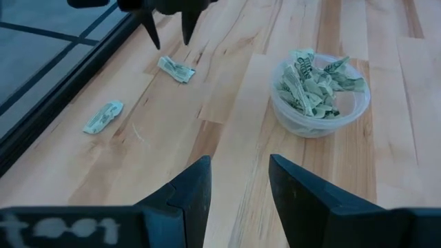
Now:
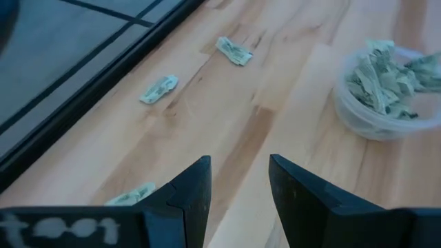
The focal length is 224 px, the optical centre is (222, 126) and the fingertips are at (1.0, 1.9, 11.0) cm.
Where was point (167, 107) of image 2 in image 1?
[114, 134]
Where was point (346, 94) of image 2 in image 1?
[279, 101]
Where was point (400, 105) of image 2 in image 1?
[324, 105]
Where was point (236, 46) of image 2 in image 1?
[178, 64]
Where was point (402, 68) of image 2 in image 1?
[322, 72]
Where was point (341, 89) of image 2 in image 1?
[274, 97]
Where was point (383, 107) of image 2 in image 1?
[309, 110]
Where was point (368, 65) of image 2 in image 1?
[292, 73]
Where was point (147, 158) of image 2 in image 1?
[98, 192]
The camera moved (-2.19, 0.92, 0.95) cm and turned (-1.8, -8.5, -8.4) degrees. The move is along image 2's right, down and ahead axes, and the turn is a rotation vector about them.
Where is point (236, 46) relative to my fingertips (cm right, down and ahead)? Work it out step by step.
In image 1: (178, 64)
Lens distortion: small
With the camera's turn undone = (178, 64) rotated by (1.8, 8.5, 8.4) degrees = (221, 54)
Parallax in x = 221 - 236 = -15 px
Pixels from centre = 221 - 222 = -1 px
Depth = (focal length * move right - pixels from centre * move ahead) / parallax = (224 * (-2.19) - (-1) * 0.95) / (-15) = (-490.56 - (-0.95)) / (-15) = -489.61 / (-15) = 32.6 cm
Right of the camera = (x - centre x) * depth / focal length = (236 - 222) * 32.6 / 224 = 2.0 cm
Down from the camera = (y - centre y) * depth / focal length = (46 - 126) * 32.6 / 224 = -11.6 cm
Offset = (right, down, depth) - fingertips = (2.0, -11.6, 32.6) - (1.0, 1.9, 11.0) = (1.0, -13.5, 21.6) cm
If I closed now, would that point be between the fingertips? no
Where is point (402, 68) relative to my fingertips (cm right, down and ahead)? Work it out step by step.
In image 1: (322, 72)
Lens distortion: small
With the camera's turn undone = (322, 72) rotated by (1.8, 8.5, 8.4) degrees = (374, 79)
Parallax in x = 374 - 402 = -28 px
Pixels from centre = 374 - 222 = 152 px
Depth = (focal length * move right - pixels from centre * move ahead) / parallax = (224 * (-2.19) - 152 * 0.95) / (-28) = (-490.56 - 144.4) / (-28) = -634.96 / (-28) = 22.7 cm
Right of the camera: about 18.6 cm
Down from the camera: about -6.0 cm
Offset = (right, down, depth) - fingertips = (18.6, -6.0, 22.7) - (1.0, 1.9, 11.0) = (17.6, -7.9, 11.7) cm
If I closed now, would that point be between the fingertips? no
